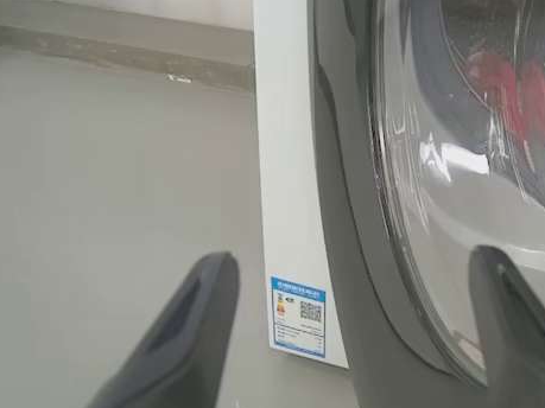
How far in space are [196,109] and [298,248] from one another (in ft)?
2.899

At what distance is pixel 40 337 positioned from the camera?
82.5cm

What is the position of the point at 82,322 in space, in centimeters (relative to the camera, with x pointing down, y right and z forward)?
(16.5, -25.8, 84.9)

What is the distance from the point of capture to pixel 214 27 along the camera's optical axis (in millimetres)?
1554

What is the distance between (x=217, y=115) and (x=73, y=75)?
1.590 ft

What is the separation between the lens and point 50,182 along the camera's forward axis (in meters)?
1.188

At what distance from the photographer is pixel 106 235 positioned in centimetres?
102.4

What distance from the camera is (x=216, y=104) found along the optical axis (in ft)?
4.828

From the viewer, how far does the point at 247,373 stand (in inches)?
29.47

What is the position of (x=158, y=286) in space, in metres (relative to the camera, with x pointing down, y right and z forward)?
(0.126, -0.167, 0.907)

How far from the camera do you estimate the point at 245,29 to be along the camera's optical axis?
152.4 cm

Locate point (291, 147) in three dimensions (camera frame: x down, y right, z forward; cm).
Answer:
(-5.4, 2.0, 57.1)

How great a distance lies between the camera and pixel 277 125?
0.563m

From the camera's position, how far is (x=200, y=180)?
1.175 meters
